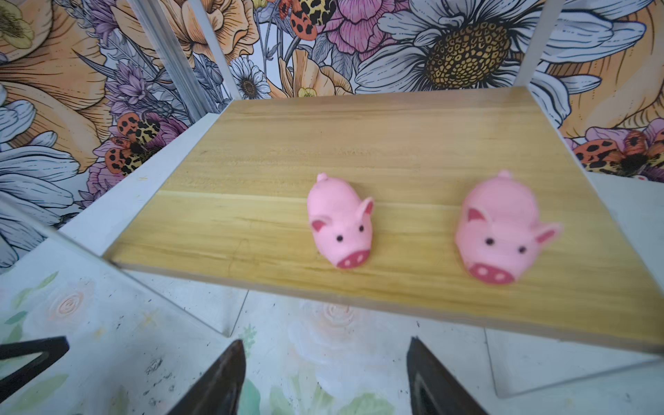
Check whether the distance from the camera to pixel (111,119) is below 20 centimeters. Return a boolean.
false
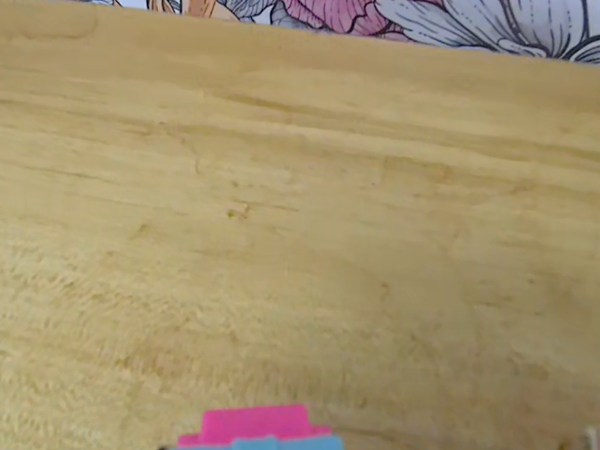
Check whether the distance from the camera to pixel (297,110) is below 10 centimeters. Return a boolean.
false
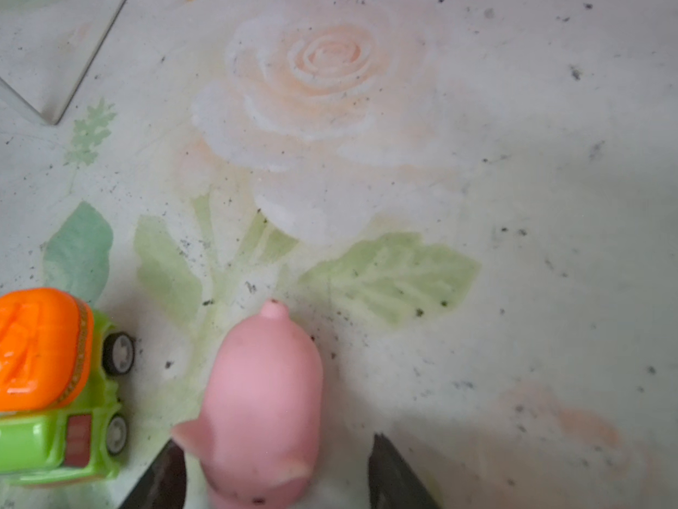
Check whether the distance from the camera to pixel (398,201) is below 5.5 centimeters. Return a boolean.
false
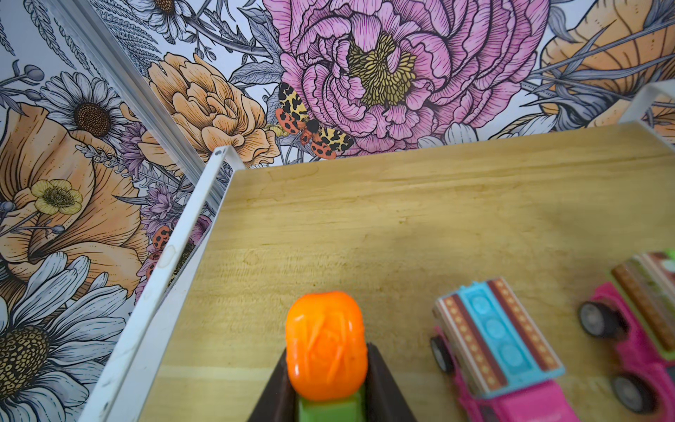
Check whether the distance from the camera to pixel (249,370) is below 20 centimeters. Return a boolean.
true
